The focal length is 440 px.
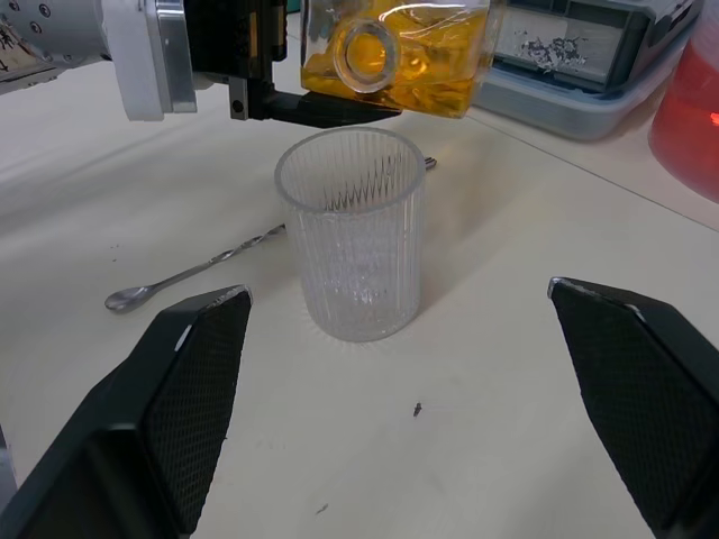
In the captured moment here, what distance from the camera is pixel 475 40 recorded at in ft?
0.599

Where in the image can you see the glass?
(353, 233)

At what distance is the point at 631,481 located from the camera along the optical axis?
7.5cm

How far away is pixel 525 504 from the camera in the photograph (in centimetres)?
18.1

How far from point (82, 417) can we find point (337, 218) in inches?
4.93

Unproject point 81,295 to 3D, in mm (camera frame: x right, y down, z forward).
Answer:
(-176, 19, 273)

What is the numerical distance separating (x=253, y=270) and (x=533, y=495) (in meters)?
0.196

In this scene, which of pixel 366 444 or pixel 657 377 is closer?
pixel 657 377

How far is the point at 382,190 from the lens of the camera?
22.7 centimetres

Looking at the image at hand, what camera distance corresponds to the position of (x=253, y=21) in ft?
0.652

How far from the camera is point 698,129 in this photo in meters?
0.288

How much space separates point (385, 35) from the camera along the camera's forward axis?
18.5 cm

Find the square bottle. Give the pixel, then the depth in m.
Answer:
[397, 44], 0.186 m

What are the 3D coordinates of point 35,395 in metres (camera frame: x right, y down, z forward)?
(-0.171, 0.069, 0.228)

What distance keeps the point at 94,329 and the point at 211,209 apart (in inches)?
4.52

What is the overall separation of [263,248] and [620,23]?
29.5 cm

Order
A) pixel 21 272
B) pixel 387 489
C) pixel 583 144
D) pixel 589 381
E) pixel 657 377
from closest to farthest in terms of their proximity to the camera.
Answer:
pixel 657 377
pixel 589 381
pixel 387 489
pixel 21 272
pixel 583 144

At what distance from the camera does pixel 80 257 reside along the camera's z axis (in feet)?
0.976

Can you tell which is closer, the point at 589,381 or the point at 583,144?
the point at 589,381
